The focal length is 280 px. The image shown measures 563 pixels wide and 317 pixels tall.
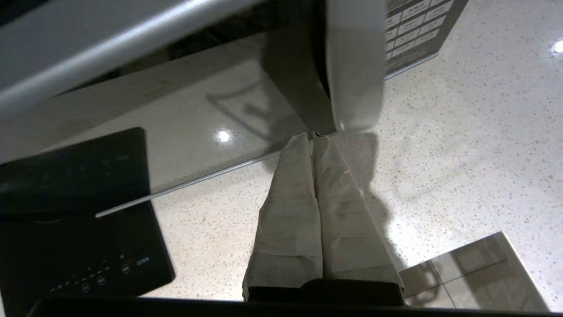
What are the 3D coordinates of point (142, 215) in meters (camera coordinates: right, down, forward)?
(-0.202, 0.079, 0.407)

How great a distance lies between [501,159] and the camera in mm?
314

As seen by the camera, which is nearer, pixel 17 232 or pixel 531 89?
pixel 531 89

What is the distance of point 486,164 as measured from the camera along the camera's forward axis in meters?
0.317

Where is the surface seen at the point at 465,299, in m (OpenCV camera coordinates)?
(0.207, 0.156, 0.313)

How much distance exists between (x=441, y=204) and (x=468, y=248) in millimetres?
56

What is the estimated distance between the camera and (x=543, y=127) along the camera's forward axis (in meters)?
0.307

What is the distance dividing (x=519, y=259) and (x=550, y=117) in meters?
0.160

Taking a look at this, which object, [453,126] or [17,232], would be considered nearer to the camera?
[453,126]

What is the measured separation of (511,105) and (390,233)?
201mm

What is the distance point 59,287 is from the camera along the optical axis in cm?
43.3

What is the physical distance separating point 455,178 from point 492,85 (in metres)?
0.118

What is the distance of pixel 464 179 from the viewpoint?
0.321 meters

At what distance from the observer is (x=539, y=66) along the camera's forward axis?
0.315m

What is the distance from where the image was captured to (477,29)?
0.335 meters

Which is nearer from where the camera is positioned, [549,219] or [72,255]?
[549,219]

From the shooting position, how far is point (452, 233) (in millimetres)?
318
